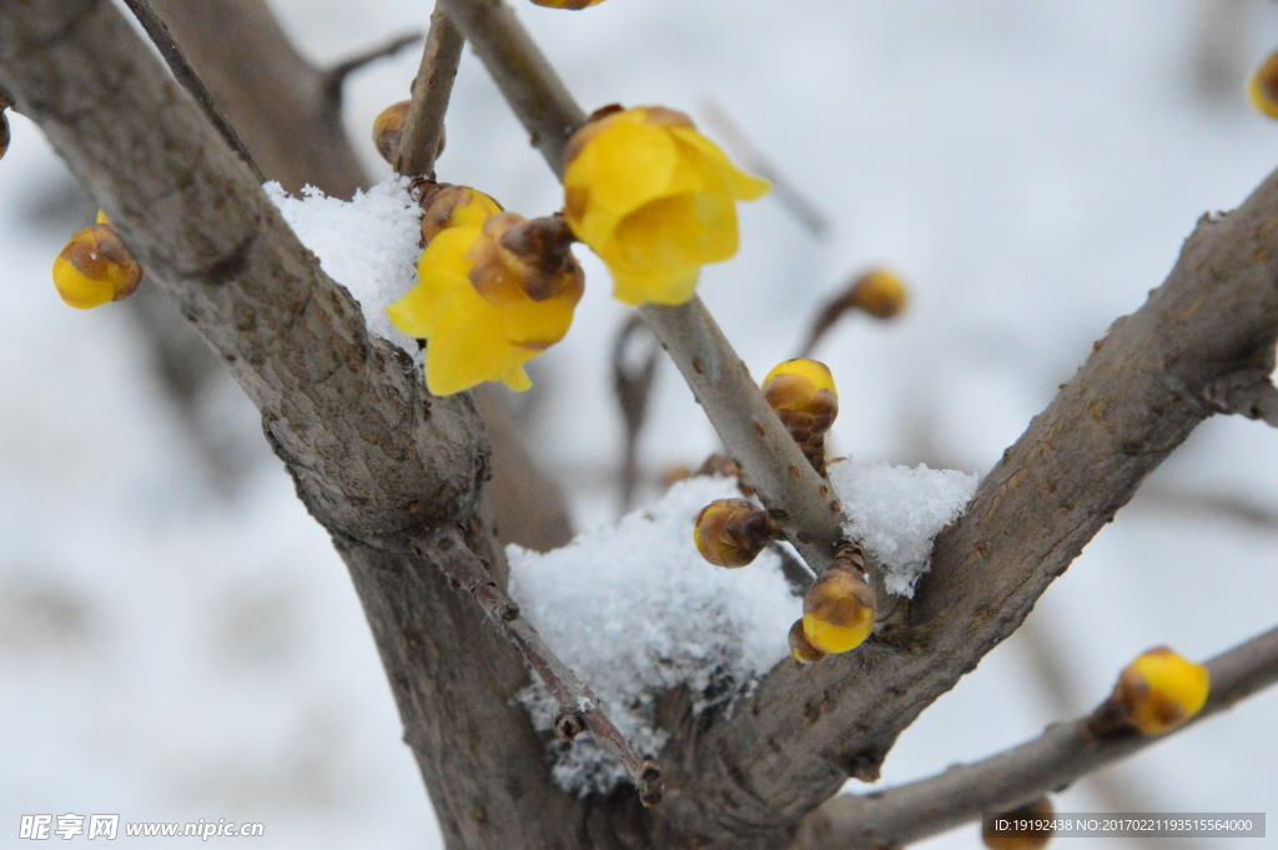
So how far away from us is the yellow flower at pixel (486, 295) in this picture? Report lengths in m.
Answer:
0.13 m from the camera.
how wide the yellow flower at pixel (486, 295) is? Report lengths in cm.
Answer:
Something like 2 cm.
